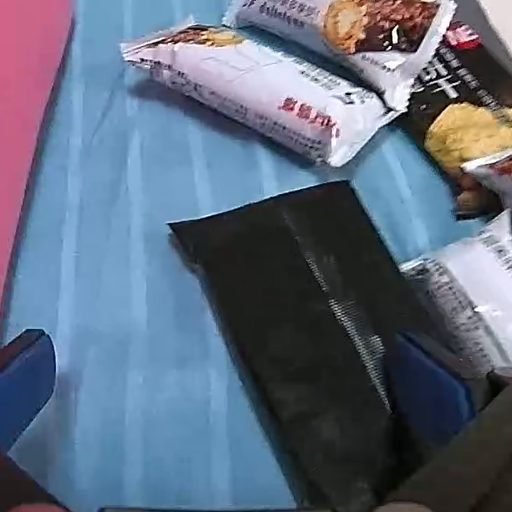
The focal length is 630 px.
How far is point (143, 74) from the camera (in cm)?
26.5
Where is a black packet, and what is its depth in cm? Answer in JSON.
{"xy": [308, 294], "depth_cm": 18.0}
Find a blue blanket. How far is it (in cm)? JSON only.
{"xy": [150, 417], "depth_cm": 16.8}
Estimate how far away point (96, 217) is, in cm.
21.9
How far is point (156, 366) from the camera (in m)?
0.18
